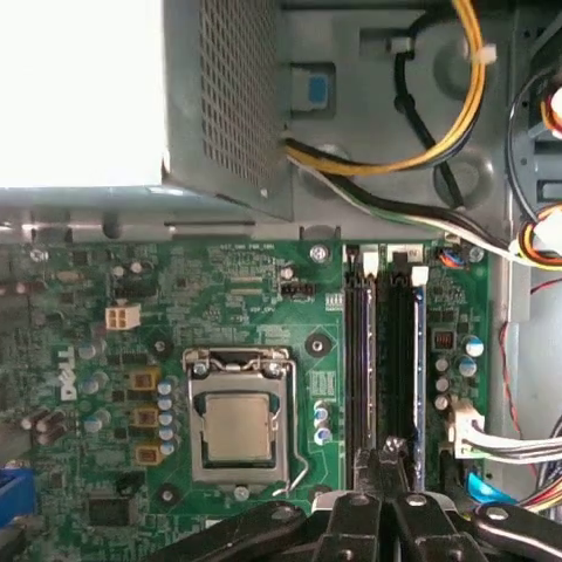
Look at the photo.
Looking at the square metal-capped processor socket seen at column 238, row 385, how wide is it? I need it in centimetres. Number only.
4.6
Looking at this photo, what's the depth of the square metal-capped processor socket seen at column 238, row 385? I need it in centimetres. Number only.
21.7
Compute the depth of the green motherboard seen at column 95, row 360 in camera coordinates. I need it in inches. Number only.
8.7
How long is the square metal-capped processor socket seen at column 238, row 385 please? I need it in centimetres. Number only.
6.6
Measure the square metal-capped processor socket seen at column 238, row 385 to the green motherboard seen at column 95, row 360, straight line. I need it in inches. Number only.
2.8
